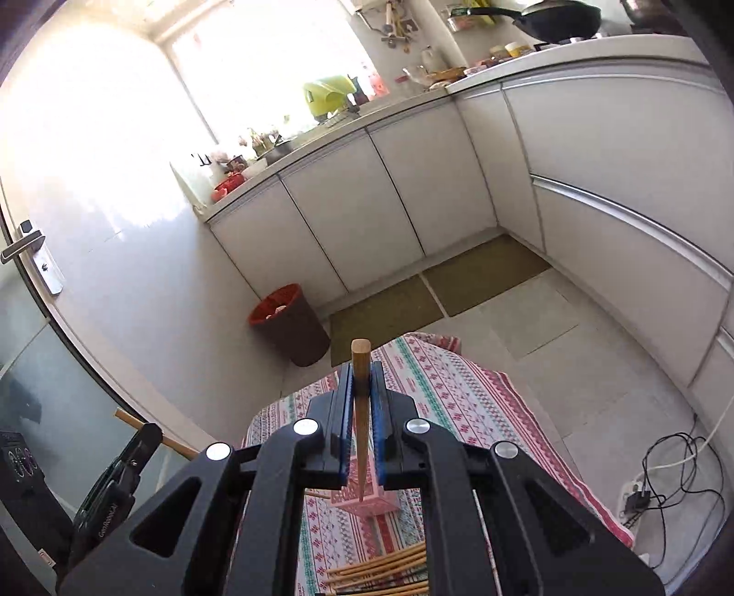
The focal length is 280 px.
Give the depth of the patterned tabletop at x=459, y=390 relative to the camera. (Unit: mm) Maybe 494 mm.
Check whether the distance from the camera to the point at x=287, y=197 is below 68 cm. nope
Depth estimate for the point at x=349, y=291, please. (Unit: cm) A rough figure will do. Looks like 137 cm.
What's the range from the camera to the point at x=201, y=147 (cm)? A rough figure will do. That's 127 cm.
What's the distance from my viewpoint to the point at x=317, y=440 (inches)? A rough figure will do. Depth: 3 in.
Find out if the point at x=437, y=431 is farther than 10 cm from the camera nope
